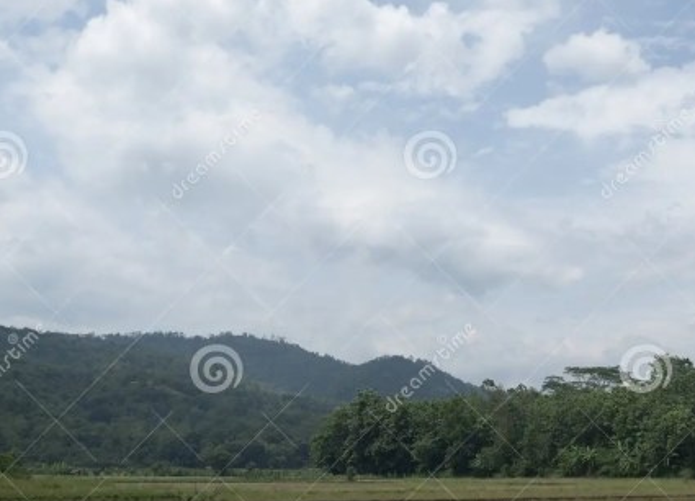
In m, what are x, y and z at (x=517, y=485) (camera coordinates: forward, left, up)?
(79.19, -14.64, -20.22)

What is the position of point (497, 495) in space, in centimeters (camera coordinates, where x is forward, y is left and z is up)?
(6364, -1042, -1695)

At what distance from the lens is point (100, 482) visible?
61258mm

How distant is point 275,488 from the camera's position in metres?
66.8

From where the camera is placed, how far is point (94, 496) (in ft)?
155

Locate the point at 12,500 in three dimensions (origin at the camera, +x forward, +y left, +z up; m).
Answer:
(44.39, 16.42, -12.22)

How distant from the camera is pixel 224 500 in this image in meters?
50.7

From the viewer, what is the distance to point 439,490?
70.0 metres

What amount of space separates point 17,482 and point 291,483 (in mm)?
28213

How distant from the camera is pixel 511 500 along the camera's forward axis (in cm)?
5838

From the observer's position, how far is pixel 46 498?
46.8m

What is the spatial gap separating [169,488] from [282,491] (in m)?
8.08

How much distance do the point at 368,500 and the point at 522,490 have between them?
62.8ft

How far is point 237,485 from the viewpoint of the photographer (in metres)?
70.3

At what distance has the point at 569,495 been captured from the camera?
63.9 m
